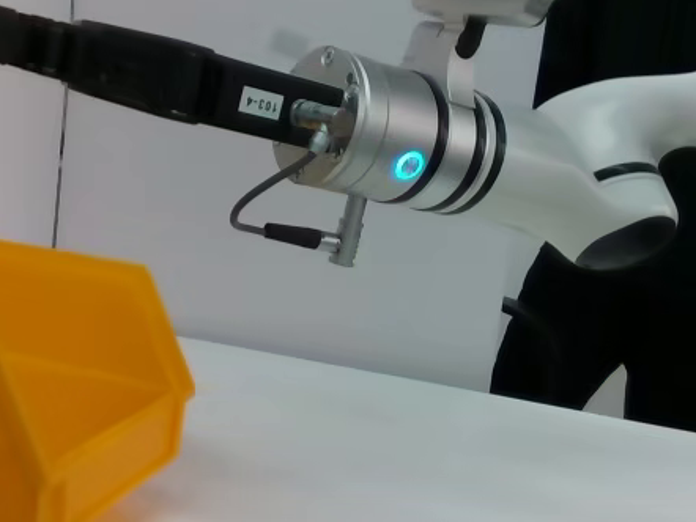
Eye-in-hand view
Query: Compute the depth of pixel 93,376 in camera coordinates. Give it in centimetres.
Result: The z-distance from the camera to pixel 93,376 is 50 centimetres.
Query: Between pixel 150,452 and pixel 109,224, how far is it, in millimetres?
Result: The vector from pixel 109,224 to pixel 150,452 has a length of 428 millimetres.
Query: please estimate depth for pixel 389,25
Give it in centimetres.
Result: Looking through the camera, pixel 389,25 is about 79 centimetres away.
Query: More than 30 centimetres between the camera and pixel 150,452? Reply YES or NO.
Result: YES
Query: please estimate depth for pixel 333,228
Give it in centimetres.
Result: The range from the camera to pixel 333,228 is 82 centimetres.
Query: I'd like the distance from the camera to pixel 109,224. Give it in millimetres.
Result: Relative to the camera, pixel 109,224 sits at a depth of 851 millimetres.
